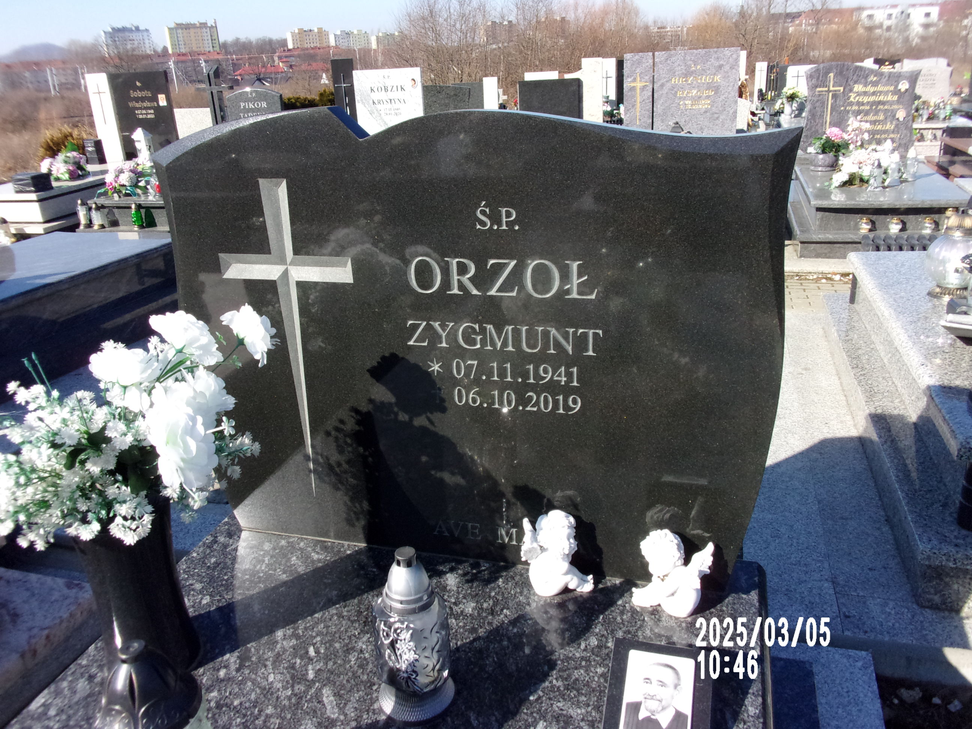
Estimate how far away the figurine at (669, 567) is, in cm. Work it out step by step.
Endpoints: (666, 528), (644, 606)
Real size: about 13.8 cm
Apparent size = sqrt((666 - 644)^2 + (606 - 528)^2) = 81 px
Focal length: about 790 px
Distance from the camera = focal length * real size / apparent size = 790 * 13.8 / 81 = 134.6 cm
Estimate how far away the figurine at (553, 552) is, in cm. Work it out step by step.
Endpoints: (555, 509), (581, 591)
Real size: about 15.5 cm
Apparent size = sqrt((581 - 555)^2 + (591 - 509)^2) = 86 px
Distance from the camera = focal length * real size / apparent size = 790 * 15.5 / 86 = 142.4 cm
